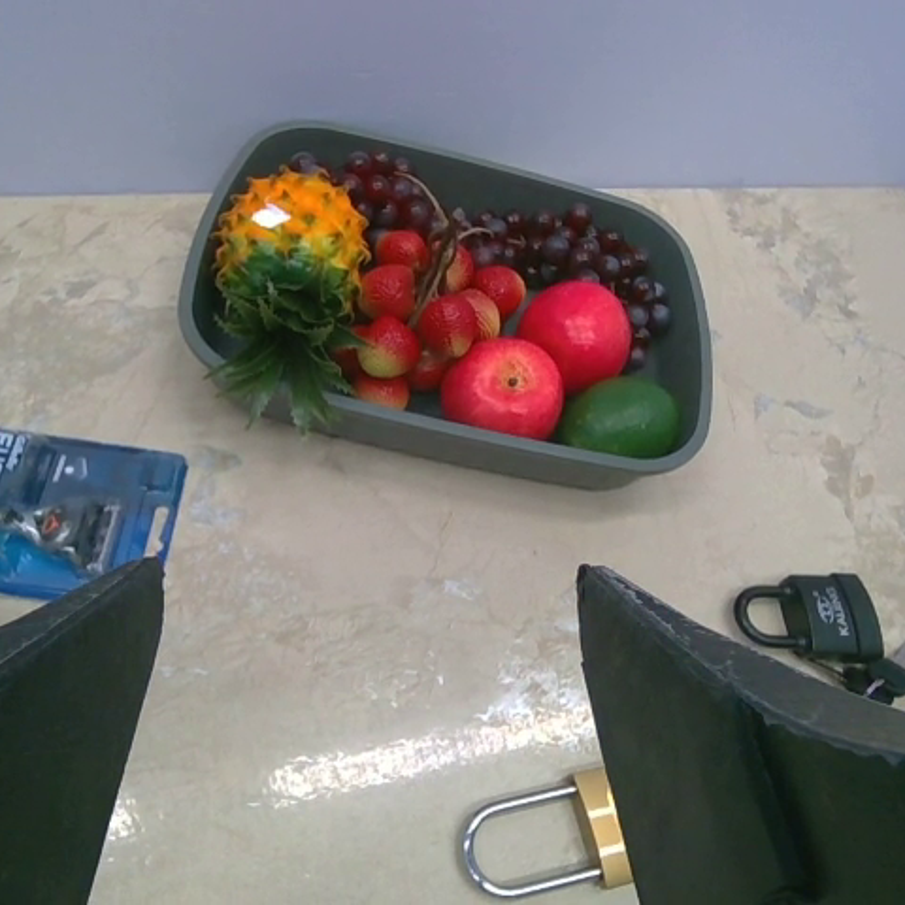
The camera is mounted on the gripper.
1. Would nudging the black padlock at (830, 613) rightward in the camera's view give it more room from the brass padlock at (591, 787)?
yes
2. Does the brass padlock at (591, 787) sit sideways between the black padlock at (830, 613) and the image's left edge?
yes
